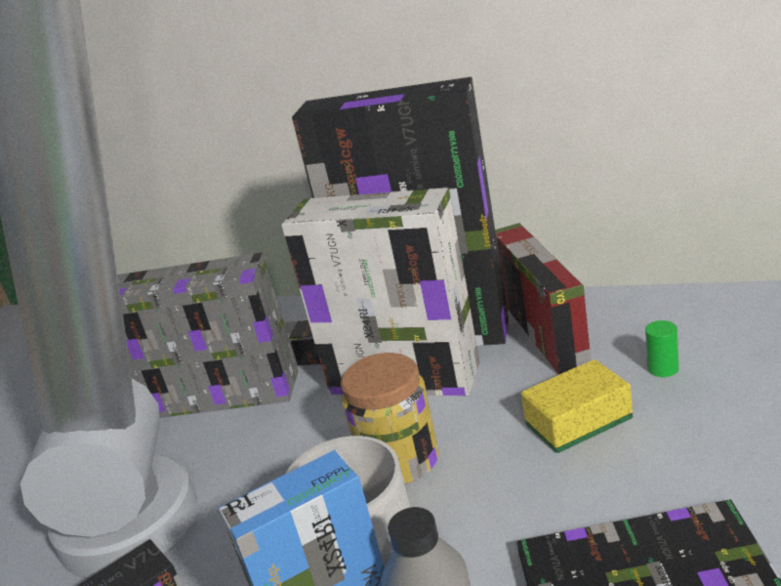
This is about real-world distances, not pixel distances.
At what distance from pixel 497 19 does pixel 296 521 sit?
2.420 feet

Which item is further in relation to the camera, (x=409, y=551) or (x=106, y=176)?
(x=106, y=176)

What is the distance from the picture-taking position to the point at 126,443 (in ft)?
2.334

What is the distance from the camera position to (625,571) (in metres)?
0.620

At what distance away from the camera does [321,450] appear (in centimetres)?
67.0

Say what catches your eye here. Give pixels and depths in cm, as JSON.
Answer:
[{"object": "jar", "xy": [391, 409], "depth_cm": 73.2}]

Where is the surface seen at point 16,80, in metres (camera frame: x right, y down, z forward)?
(-0.253, -0.144, 0.569)

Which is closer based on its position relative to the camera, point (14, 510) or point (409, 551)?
point (409, 551)

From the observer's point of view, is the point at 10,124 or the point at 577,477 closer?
the point at 10,124

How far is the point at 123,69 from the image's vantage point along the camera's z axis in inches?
48.50

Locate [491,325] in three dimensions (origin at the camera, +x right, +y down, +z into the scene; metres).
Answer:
(0.112, 0.036, 0.936)

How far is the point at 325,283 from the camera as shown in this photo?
850 mm

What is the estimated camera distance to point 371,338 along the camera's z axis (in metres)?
0.870

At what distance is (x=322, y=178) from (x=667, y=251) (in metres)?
0.520

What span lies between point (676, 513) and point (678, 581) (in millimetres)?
68

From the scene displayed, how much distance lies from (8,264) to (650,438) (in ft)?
10.551

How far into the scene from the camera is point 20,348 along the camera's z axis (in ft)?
3.864

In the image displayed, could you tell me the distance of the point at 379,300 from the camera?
33.17 inches
